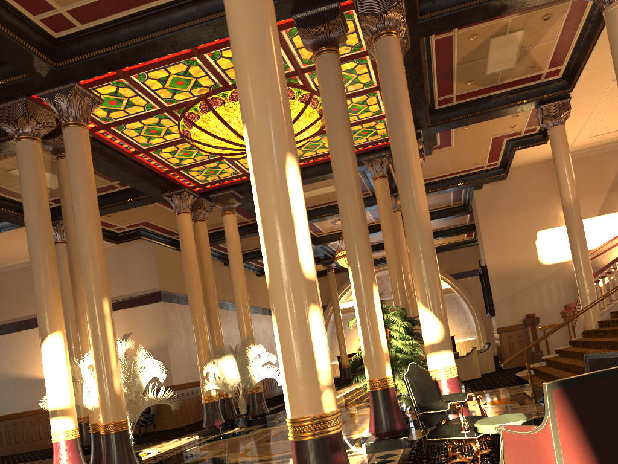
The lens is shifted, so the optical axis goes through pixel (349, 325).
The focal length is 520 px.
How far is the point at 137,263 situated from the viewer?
16.8 meters

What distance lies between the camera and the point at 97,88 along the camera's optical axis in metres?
8.39

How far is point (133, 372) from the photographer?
810cm

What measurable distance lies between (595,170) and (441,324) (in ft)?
41.0

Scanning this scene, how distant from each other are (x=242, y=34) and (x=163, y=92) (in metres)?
6.09

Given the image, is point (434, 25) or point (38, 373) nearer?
point (434, 25)

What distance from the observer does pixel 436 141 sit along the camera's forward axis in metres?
13.1

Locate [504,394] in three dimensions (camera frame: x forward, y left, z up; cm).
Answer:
(1038, -306, -136)

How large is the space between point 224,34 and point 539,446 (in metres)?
6.83

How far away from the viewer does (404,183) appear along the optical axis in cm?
680

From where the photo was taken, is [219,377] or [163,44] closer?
[163,44]

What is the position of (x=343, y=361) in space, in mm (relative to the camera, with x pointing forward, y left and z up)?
(24410, 313, -1673)

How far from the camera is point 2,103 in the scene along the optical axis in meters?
7.79

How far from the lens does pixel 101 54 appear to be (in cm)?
718

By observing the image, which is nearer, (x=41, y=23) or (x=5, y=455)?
(x=41, y=23)

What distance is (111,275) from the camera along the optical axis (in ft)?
55.6

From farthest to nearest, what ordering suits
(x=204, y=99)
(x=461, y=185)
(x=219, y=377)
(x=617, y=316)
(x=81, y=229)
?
1. (x=461, y=185)
2. (x=219, y=377)
3. (x=617, y=316)
4. (x=204, y=99)
5. (x=81, y=229)

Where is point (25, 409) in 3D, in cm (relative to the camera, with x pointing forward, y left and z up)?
(1741, 1076, -278)

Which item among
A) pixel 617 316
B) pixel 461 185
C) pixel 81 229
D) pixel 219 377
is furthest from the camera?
pixel 461 185

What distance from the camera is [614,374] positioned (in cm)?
323

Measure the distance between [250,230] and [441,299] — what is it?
39.7 ft

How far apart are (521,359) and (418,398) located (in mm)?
12578

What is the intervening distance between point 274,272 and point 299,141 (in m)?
7.87
